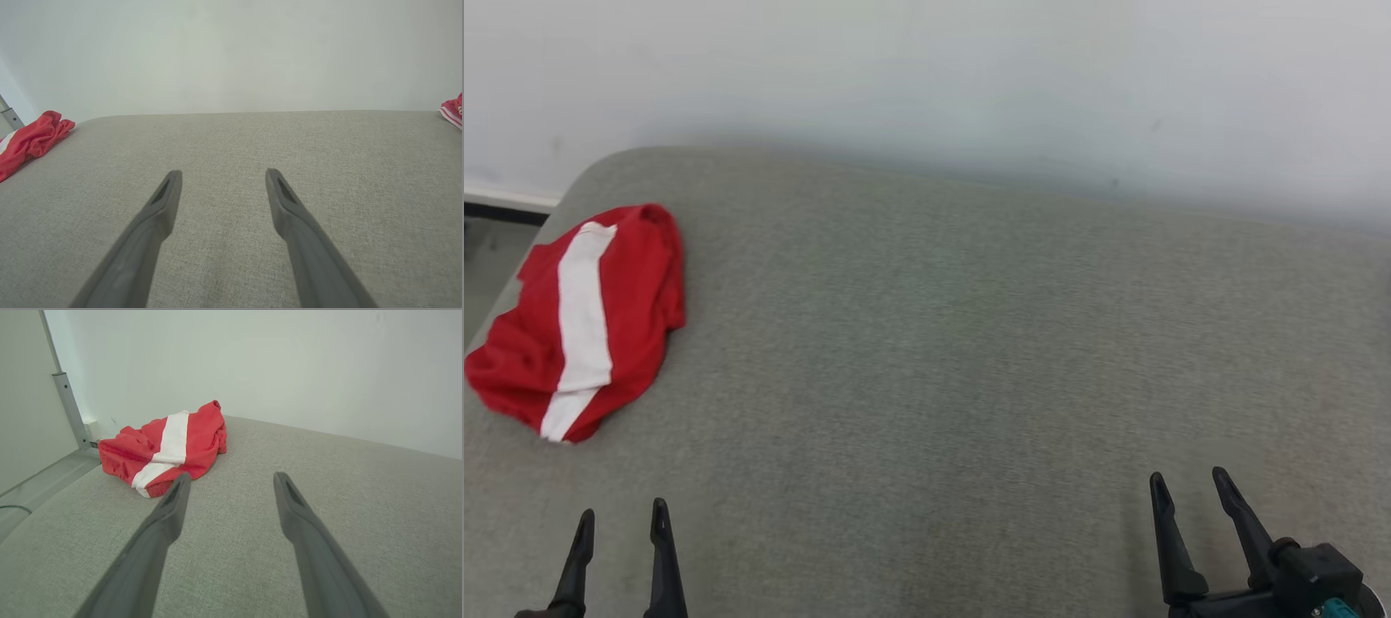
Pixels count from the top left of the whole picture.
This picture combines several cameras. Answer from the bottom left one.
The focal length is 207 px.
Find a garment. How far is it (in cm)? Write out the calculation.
Position in the image: (169, 442)
Edge pixels: (105, 472), (226, 436)
Span in pixels = √((226 - 105)² + (472 - 436)²) = 126 px
Actual span ≈ 18.7 cm
Distance from the camera = focal length · actual span / span in pixels = 207 · 18.7 / 126 = 30.7 cm
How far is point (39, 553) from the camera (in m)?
0.206
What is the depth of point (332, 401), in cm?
57.2
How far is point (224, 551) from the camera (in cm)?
21.1
